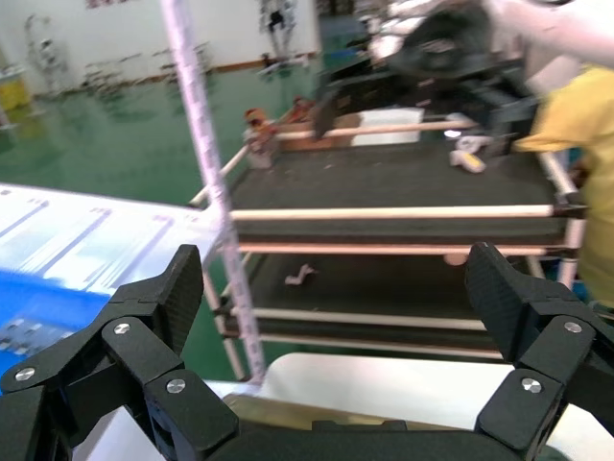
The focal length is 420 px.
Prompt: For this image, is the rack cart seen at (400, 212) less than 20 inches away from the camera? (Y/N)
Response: N

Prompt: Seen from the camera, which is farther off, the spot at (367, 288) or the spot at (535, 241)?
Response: spot at (367, 288)

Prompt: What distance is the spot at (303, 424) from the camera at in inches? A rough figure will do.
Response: 25

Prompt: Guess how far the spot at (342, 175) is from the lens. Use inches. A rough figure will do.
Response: 58

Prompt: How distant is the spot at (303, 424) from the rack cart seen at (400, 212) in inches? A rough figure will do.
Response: 25

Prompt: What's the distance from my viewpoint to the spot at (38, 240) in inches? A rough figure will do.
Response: 26

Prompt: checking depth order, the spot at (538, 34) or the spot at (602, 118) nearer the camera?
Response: spot at (538, 34)

